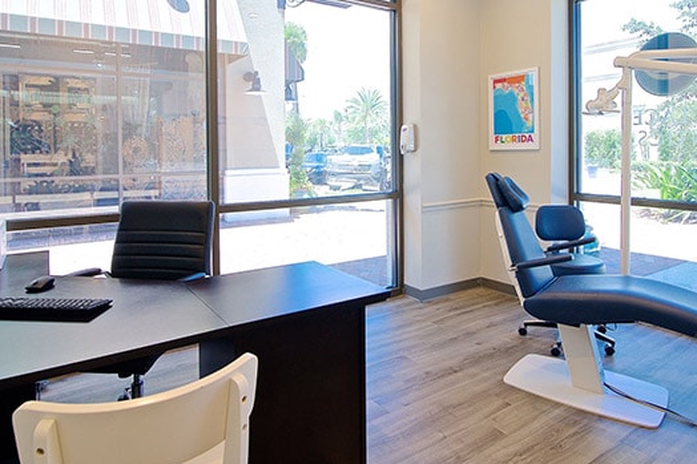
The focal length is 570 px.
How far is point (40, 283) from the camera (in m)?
2.117
